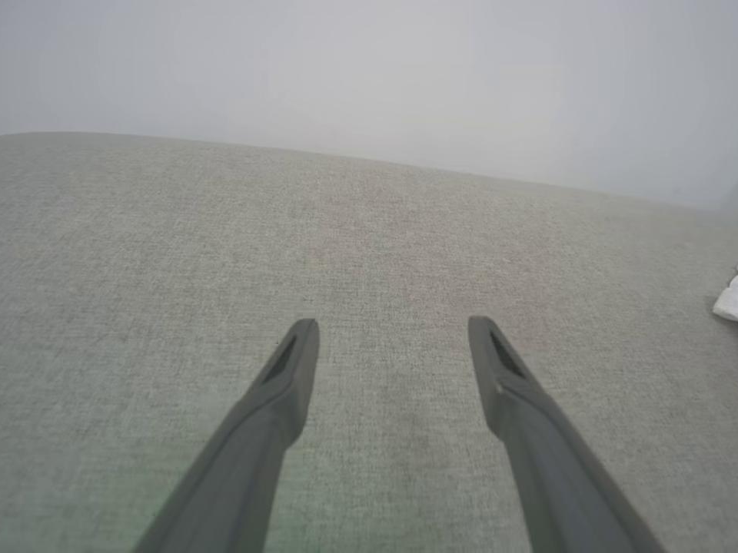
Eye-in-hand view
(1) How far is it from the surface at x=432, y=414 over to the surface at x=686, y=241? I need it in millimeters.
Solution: About 277 mm apart.
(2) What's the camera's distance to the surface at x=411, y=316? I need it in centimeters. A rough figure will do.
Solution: Looks like 19 cm.
